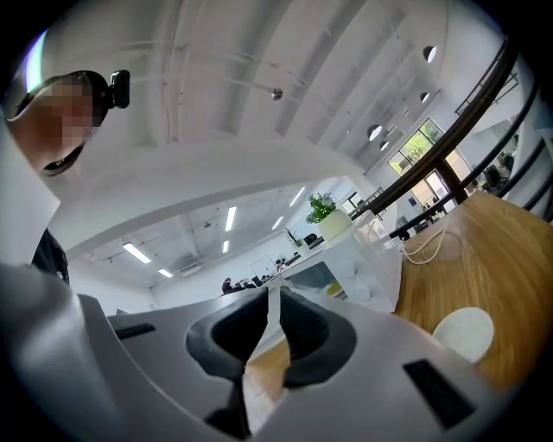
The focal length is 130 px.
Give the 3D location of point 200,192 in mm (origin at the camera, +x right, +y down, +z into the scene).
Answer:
(-890, -364, 1381)

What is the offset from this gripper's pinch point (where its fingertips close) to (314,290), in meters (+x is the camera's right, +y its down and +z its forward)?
(0.207, 0.299, 0.527)

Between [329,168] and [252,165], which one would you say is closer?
[252,165]

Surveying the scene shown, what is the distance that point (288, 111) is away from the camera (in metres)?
2.613

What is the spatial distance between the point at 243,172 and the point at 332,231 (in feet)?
5.760

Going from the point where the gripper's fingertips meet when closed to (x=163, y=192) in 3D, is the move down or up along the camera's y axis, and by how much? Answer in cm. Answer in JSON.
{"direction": "up", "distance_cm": 40.3}

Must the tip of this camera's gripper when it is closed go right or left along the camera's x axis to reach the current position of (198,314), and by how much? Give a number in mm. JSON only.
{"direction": "left", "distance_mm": 41}

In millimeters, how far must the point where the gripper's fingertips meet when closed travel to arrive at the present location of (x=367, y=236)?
347

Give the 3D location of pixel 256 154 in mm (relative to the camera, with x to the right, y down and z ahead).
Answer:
(-367, -1265, 2212)

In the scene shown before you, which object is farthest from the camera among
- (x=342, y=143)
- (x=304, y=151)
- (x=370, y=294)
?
(x=342, y=143)

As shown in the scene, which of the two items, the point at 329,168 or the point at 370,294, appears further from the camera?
the point at 329,168

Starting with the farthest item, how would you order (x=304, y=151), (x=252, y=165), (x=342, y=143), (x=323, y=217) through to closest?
1. (x=342, y=143)
2. (x=304, y=151)
3. (x=252, y=165)
4. (x=323, y=217)

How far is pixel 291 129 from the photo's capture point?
2997 mm

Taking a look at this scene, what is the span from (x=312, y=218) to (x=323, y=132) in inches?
168.35

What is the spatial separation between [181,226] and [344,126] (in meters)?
6.045

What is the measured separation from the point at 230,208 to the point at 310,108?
132.68 inches

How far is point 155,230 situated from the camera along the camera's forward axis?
9.064ft

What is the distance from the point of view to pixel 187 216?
319.1 cm

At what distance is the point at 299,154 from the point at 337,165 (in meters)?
1.671

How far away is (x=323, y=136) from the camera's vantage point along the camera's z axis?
11.916ft

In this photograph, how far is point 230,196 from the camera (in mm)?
1687

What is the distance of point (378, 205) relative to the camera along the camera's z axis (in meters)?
0.483

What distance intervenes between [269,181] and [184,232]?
3294 mm

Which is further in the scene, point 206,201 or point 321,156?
point 321,156

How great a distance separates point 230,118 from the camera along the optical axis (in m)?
2.049

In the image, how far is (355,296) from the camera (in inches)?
12.05

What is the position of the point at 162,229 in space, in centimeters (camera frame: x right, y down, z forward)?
(-313.2, 14.2, 291.5)
